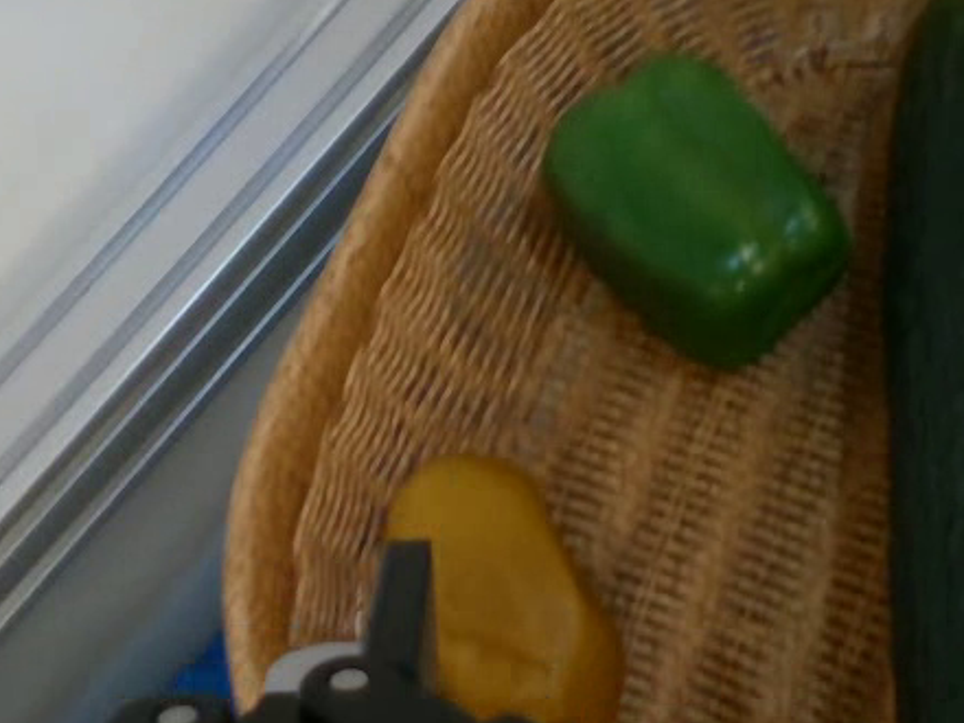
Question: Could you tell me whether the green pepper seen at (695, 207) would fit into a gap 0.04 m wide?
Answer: nope

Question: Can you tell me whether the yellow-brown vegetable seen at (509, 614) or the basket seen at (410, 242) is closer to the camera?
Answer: The yellow-brown vegetable is closest.

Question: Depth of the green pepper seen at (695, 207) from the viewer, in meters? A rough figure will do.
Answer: The green pepper seen at (695, 207) sits about 0.36 m away.

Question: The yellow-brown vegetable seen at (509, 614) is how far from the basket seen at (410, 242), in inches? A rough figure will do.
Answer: I get 5 in.

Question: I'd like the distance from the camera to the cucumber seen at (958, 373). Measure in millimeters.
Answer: It's about 339 mm away.

